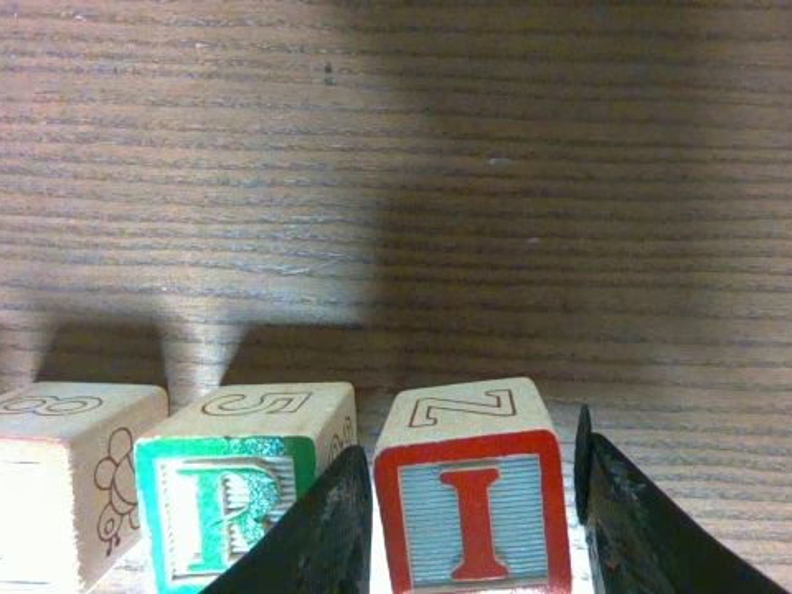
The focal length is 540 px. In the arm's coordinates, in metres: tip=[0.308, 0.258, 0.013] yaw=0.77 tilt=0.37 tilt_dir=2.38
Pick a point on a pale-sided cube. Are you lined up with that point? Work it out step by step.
Pale-sided cube: pixel (466, 464)
Where the gripper would land: (462, 491)
Offset right in the picture ≈ 0.001 m
Offset up in the picture ≈ 0.008 m
Picture right, in the arm's axes = (cos(yaw), sin(yaw)) = (cos(0.77), sin(0.77)) = (0.718, 0.696)
Picture up, in the arm's axes = (-sin(yaw), cos(yaw)) = (-0.696, 0.718)
Move = offset right × picture right + offset up × picture up = 0.001 × (0.718, 0.696) + 0.008 × (-0.696, 0.718) = (-0.005, 0.006) m
New position = tip + move = (0.308, 0.258) + (-0.005, 0.006) = (0.303, 0.264) m
Length of the move = √((-0.005)² + 0.006²) = 0.008 m
Lined up (within 0.02 m)? 0.008 < 0.02, so yes
